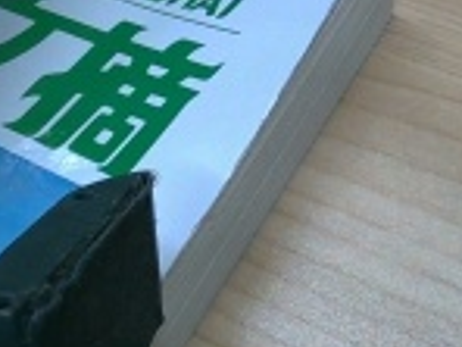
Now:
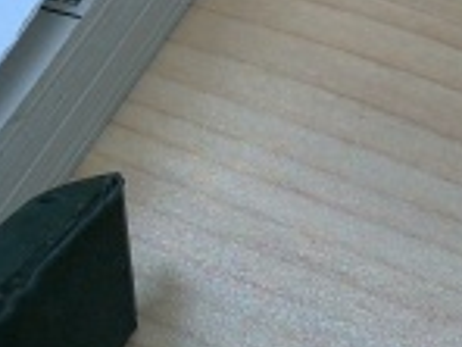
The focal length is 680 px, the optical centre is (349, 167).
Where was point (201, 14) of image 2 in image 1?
[350, 110]
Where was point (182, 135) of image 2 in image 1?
[337, 225]
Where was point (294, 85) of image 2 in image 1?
[436, 180]
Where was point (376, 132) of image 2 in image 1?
out of view
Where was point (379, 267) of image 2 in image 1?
out of view
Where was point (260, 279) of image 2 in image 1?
out of view
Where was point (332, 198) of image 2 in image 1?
out of view
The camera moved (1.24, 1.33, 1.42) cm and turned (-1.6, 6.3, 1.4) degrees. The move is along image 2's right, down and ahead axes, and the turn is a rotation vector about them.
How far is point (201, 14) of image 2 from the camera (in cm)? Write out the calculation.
Match in image 1: (350, 110)
Lens distortion: small
With the camera's turn undone = (350, 110) rotated by (1.6, -6.3, -1.4) degrees = (273, 91)
Parallax in y = 91 − 14 = 77 px
Pixels from centre = 91 − 167 = -76 px
Depth = (focal length × move down − pixels from centre × move ahead) / parallax = (680 × 1.33 − (-76) × 1.42) / 77 = (904.4 − (-107.92)) / 77 = 1012.32 / 77 = 13.1 cm
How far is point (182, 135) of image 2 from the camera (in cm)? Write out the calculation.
Match in image 1: (337, 225)
Lens distortion: small
With the camera's turn undone = (337, 225) rotated by (1.6, -6.3, -1.4) degrees = (263, 207)
Parallax in x = 263 − 182 = 81 px
Pixels from centre = 263 − 349 = -86 px
Depth = (focal length × move right − pixels from centre × move ahead) / parallax = (680 × 1.24 − (-86) × 1.42) / 81 = (843.2 − (-122.12)) / 81 = 965.32 / 81 = 11.9 cm
